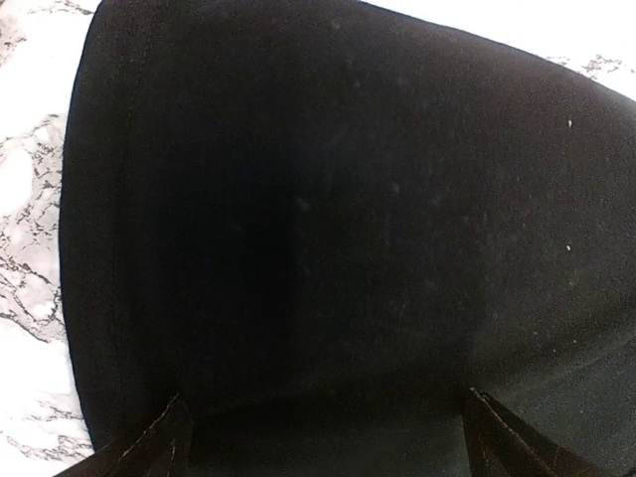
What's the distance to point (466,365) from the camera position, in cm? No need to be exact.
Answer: 10 cm
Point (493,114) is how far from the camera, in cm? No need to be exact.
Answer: 9 cm
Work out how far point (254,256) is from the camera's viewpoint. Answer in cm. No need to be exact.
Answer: 9 cm
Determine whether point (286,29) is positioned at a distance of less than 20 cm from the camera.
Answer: yes
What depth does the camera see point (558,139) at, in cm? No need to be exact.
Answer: 10 cm
